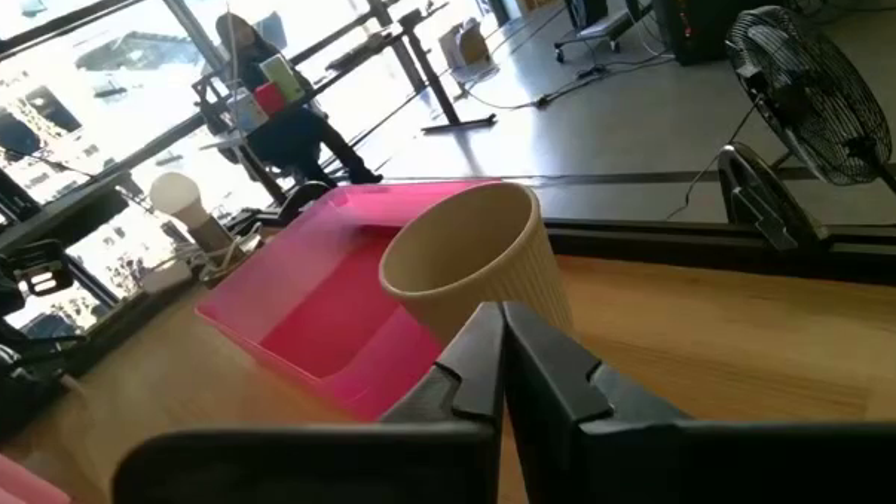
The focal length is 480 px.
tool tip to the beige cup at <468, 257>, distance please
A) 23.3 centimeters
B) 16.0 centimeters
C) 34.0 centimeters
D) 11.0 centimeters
B
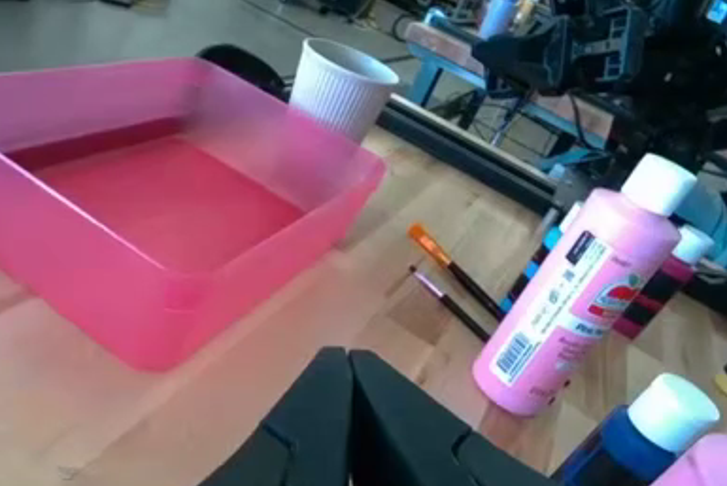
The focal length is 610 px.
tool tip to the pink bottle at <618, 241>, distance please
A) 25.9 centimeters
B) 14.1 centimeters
A
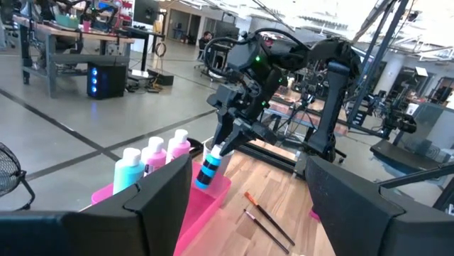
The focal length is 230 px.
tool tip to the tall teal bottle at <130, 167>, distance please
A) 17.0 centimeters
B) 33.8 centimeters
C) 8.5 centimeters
B
